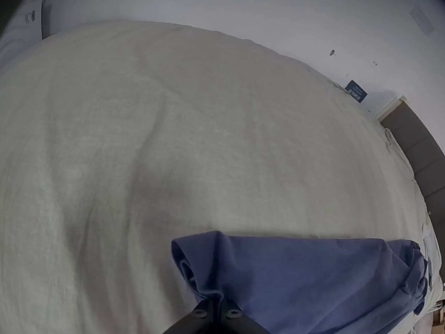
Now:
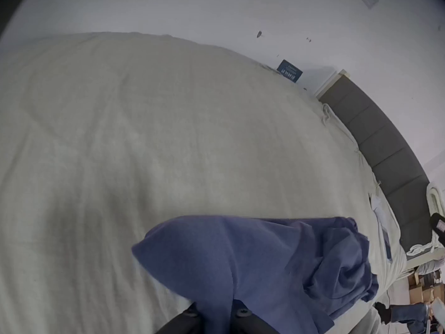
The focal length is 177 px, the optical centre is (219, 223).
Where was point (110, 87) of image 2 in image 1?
[241, 82]
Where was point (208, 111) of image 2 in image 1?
[325, 130]
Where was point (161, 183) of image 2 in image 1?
[317, 193]
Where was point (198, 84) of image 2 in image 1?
[307, 100]
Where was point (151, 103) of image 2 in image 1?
[286, 112]
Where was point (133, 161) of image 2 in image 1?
[294, 166]
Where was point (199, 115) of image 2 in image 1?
[321, 133]
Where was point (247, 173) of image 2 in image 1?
[358, 194]
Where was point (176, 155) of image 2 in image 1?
[319, 168]
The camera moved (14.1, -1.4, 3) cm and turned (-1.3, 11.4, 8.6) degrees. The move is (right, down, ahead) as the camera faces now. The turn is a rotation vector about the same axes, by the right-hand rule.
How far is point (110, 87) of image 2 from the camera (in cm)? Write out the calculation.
Match in image 1: (241, 82)
Lens distortion: too large to triangulate
Depth ≈ 20.6 cm
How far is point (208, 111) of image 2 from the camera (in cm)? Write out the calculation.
Match in image 1: (325, 130)
Lens distortion: too large to triangulate
Depth ≈ 28.1 cm
